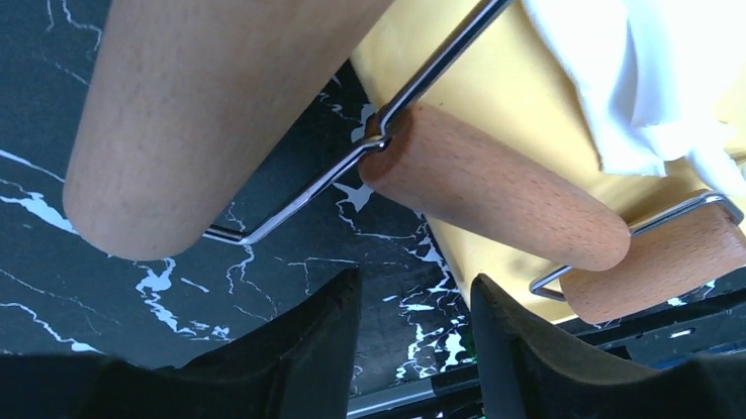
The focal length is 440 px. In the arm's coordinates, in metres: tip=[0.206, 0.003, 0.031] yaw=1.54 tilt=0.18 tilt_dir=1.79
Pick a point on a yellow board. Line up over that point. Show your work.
Yellow board: pixel (507, 91)
Going straight down, the gripper lands at: (406, 245)
Error right in the image ≈ 0.027 m
Error up in the image ≈ 0.063 m
Image right, in the arm's axes = (cos(yaw), sin(yaw)) = (cos(1.54), sin(1.54)) = (0.031, 1.000)
Image up, in the arm's axes = (-sin(yaw), cos(yaw)) = (-1.000, 0.031)
Move = error right * image right + error up * image up = 0.027 * (0.031, 1.000) + 0.063 * (-1.000, 0.031) = (-0.062, 0.029) m
Goal = tip + move = (0.206, 0.003) + (-0.062, 0.029) = (0.144, 0.032) m
Distance to move = sqrt((-0.062)^2 + 0.029^2) = 0.068 m
Lined up to begin with (within 0.02 m)? 0.068 >= 0.02, so no
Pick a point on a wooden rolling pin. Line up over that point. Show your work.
Wooden rolling pin: pixel (448, 172)
Going straight down, the gripper lands at: (406, 245)
Error right in the image ≈ 0.004 m
Error up in the image ≈ 0.064 m
Image right, in the arm's axes = (cos(yaw), sin(yaw)) = (cos(1.54), sin(1.54)) = (0.031, 1.000)
Image up, in the arm's axes = (-sin(yaw), cos(yaw)) = (-1.000, 0.031)
Move = error right * image right + error up * image up = 0.004 * (0.031, 1.000) + 0.064 * (-1.000, 0.031) = (-0.064, 0.006) m
Goal = tip + move = (0.206, 0.003) + (-0.064, 0.006) = (0.142, 0.009) m
Distance to move = sqrt((-0.064)^2 + 0.006^2) = 0.064 m
Lined up to begin with (within 0.02 m)? 0.064 >= 0.02, so no
